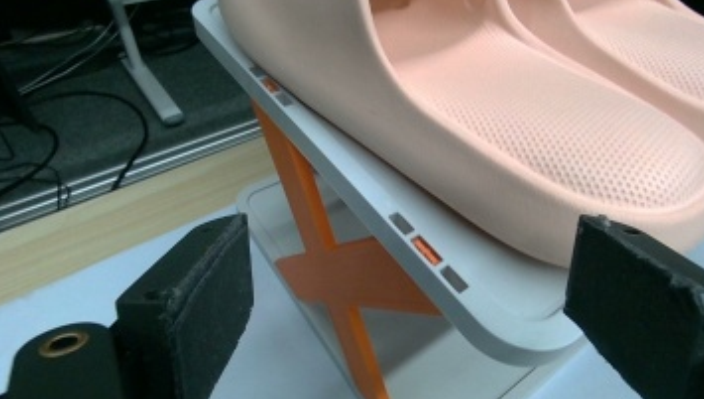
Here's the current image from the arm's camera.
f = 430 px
Of point (38, 137) and point (447, 298), which lies nearer to the camera? Point (447, 298)
Which is the more faraway one, point (320, 276) or point (607, 215)? Point (320, 276)
what depth is point (36, 36) at
Don't use digits. One hundred eighty centimetres
